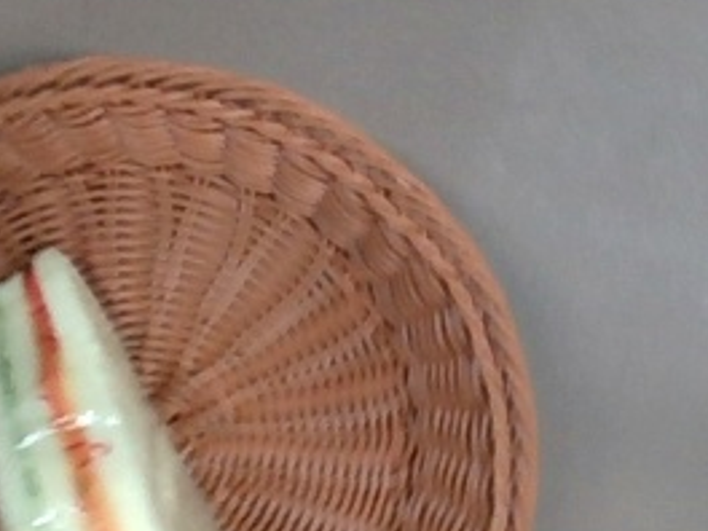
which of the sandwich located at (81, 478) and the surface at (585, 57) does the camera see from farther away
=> the surface at (585, 57)
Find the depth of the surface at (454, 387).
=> around 392 millimetres
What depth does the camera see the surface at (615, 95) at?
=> around 419 millimetres
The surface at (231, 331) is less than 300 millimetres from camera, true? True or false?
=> false
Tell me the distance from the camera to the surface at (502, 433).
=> around 373 millimetres
